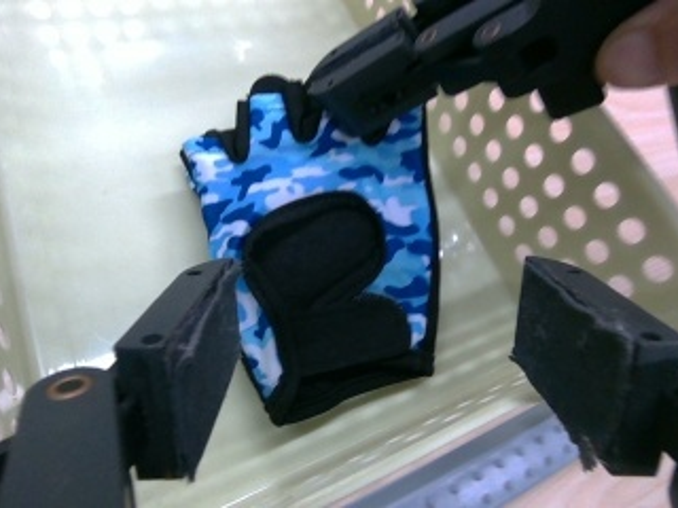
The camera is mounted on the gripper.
Query: how far away is point x=615, y=409 from the camera in this shot
Use cm.
Result: About 6.8 cm
Query: farther from camera: point x=626, y=481 or point x=348, y=324?
Result: Point x=626, y=481
Query: Compute the norm of the vector from point x=117, y=280 to point x=329, y=238. Use cm.
Result: About 8.3 cm
Query: is point x=632, y=98 further away than 20 cm from cam
(Y/N)
Result: Y
Query: From where this photo was taken, how far away is point x=329, y=238 (cm)?
Result: About 17.0 cm
Query: Depth to point x=47, y=142, please. Use cm.
Result: About 19.2 cm
Query: Range to point x=117, y=280 (cm)?
Result: About 17.6 cm
Query: What's the straight distance from point x=47, y=142 over to point x=348, y=324 (cm)?
Result: About 14.8 cm
